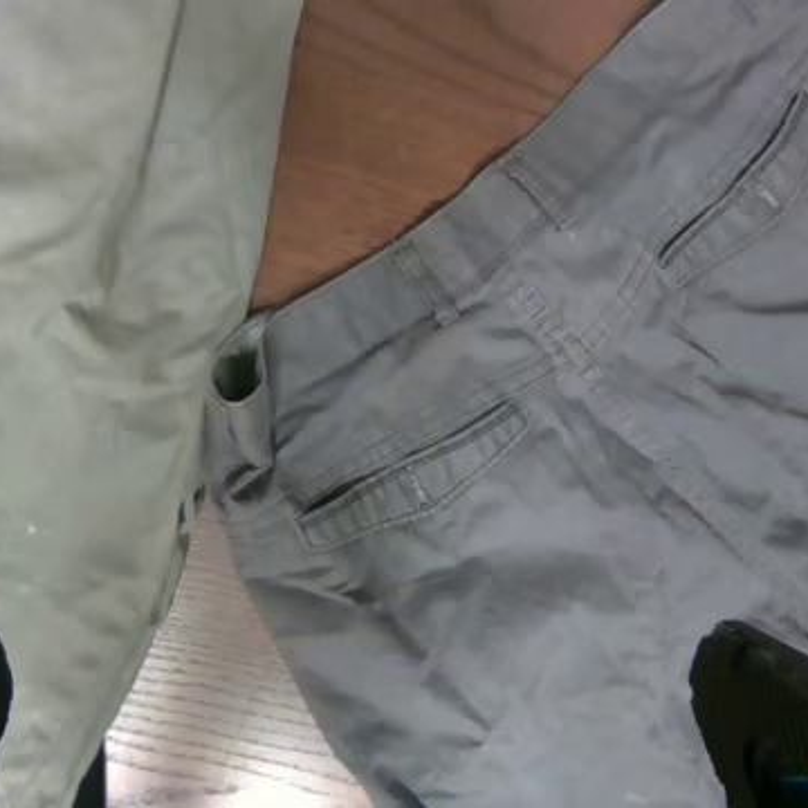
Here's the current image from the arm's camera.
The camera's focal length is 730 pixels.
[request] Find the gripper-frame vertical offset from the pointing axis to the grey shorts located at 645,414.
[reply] 0.107 m down
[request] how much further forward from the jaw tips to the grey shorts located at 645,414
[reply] 0.285 m
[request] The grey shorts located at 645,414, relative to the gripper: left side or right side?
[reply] right
